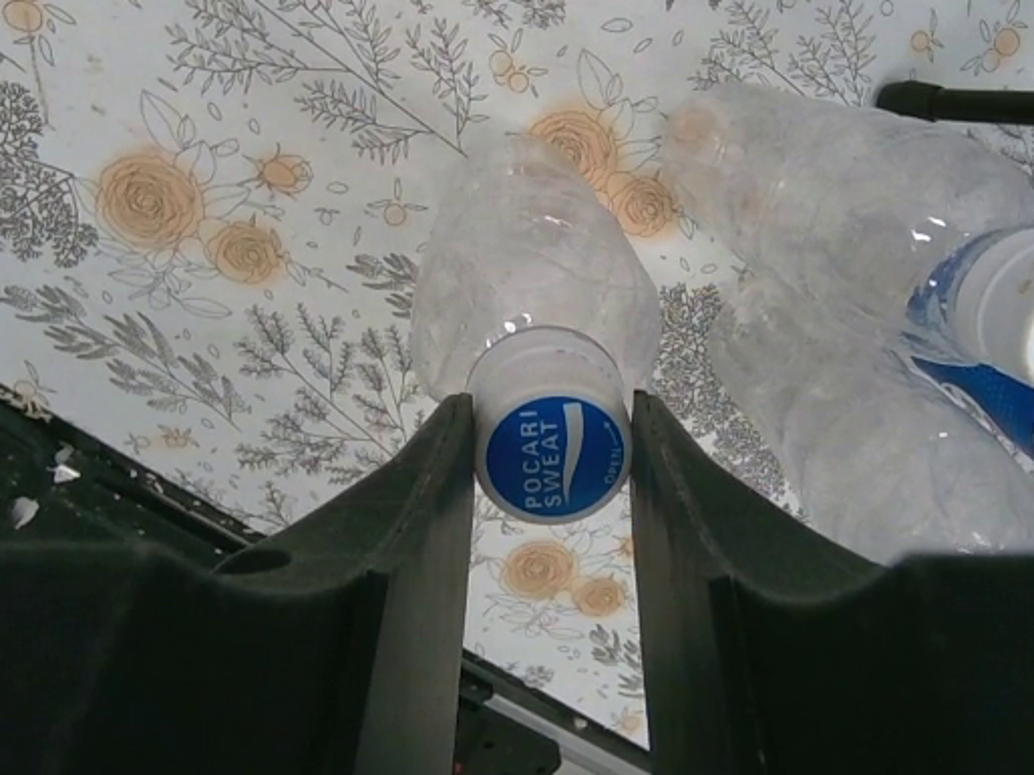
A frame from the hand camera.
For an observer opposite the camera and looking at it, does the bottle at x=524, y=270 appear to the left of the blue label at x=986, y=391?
No
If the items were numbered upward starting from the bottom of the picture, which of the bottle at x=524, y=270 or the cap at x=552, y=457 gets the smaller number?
The cap
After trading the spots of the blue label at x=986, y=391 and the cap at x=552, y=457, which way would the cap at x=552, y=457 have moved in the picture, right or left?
Right
